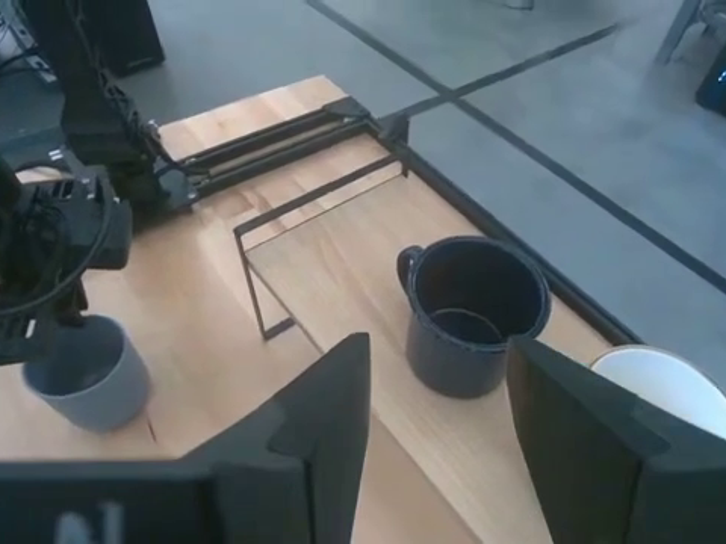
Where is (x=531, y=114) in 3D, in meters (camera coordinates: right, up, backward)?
(0.831, 0.777, -2.361)

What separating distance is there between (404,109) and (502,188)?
0.656m

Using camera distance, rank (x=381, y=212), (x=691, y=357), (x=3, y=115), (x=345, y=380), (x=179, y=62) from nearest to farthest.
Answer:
(x=345, y=380) → (x=381, y=212) → (x=691, y=357) → (x=3, y=115) → (x=179, y=62)

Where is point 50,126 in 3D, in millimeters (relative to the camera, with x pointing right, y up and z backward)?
(-1160, 545, -1927)

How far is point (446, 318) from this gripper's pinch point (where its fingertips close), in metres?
0.309

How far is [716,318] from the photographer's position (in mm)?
1620

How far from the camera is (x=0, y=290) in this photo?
37.8cm

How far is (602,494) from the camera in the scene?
0.065 metres

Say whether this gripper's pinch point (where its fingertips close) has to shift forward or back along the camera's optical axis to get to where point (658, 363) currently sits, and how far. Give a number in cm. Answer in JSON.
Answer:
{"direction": "forward", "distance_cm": 16.2}

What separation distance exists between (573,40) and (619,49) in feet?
0.904

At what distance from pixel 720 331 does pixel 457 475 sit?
5.564ft

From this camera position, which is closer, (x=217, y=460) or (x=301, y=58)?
(x=217, y=460)

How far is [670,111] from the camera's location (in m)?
2.441

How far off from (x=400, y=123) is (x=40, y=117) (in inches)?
69.22

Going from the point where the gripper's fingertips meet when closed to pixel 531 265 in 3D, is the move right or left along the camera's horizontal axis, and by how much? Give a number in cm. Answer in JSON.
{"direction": "right", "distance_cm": 10.4}

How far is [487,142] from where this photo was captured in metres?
2.195

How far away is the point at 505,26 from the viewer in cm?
294.2

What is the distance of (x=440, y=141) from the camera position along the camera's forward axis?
2.189m

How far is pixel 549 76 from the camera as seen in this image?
2600mm

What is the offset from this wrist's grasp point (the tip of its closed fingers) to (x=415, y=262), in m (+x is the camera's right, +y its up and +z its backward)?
(0.019, 0.026, -0.247)

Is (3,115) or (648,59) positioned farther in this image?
(648,59)

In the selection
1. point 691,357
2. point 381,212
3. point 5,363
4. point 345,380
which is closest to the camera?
point 345,380

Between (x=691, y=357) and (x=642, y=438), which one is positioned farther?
(x=691, y=357)

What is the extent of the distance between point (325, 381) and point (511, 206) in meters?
1.976

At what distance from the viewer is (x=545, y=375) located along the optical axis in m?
0.082

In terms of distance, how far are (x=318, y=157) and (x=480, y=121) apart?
172.0 centimetres

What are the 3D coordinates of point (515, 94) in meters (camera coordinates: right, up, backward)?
(0.780, 0.909, -2.463)
